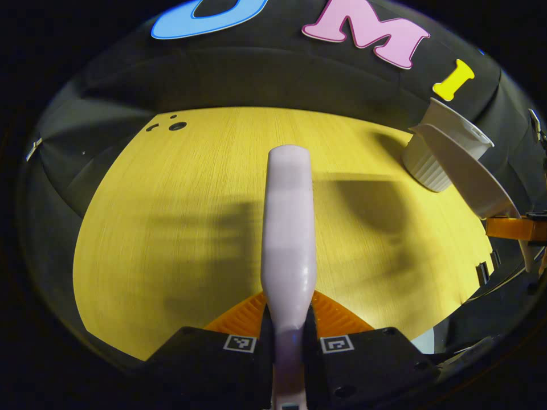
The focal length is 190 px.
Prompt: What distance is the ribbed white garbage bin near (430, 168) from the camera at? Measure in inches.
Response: 13.0 in

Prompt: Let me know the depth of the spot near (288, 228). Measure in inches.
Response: 4.4 in

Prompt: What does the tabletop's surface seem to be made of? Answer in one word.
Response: Wood

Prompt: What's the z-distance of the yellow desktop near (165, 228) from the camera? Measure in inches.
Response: 10.1 in

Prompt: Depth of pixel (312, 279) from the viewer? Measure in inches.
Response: 4.0 in

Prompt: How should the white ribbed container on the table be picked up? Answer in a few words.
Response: Grip its rim gently, keeping it upright.

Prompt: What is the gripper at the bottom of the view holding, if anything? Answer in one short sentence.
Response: It is holding a pale, rounded handle.

